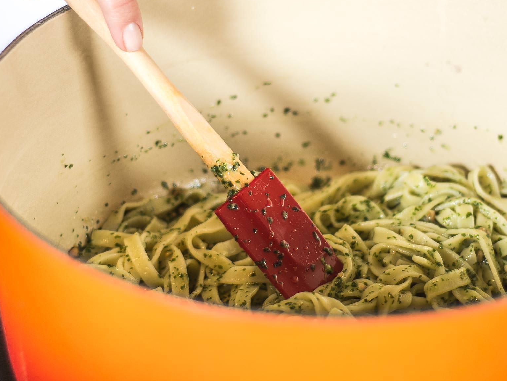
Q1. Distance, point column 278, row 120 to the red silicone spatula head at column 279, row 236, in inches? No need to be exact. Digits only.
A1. 5

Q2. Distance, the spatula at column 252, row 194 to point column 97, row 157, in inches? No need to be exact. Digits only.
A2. 4

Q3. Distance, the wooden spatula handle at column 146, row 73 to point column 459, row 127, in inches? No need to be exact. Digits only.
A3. 8

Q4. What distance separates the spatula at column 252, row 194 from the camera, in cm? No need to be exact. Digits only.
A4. 47

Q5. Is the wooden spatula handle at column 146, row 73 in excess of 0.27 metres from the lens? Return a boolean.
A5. true

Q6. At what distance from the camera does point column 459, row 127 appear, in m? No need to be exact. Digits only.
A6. 0.56

